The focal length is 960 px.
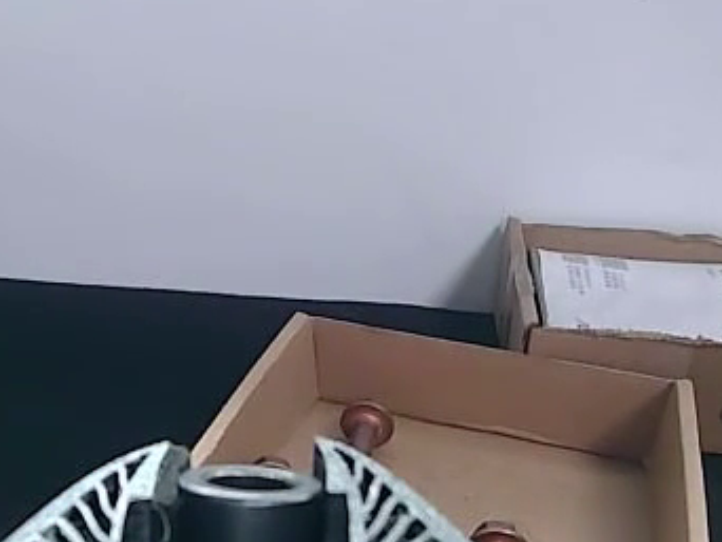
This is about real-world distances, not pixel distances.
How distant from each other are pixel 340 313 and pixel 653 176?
0.529 feet

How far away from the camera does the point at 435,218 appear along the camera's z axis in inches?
18.80

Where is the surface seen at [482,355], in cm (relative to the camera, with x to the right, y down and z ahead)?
(4.8, 3.4, 38.4)

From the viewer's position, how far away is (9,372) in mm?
440

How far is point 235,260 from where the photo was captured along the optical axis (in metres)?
0.495

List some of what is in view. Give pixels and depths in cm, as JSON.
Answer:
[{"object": "brown cardboard box", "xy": [585, 526], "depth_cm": 35.0}]

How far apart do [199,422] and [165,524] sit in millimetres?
300

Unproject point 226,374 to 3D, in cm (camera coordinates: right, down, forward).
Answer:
(-6.3, 4.8, 44.3)

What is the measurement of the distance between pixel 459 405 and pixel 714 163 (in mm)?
163

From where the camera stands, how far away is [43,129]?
18.50 inches

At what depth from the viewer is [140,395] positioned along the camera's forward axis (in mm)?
426

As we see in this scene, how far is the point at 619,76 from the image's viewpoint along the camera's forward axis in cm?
43.2

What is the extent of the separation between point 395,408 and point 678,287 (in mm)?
138

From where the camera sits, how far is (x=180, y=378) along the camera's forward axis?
439 mm

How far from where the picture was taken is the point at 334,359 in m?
0.396
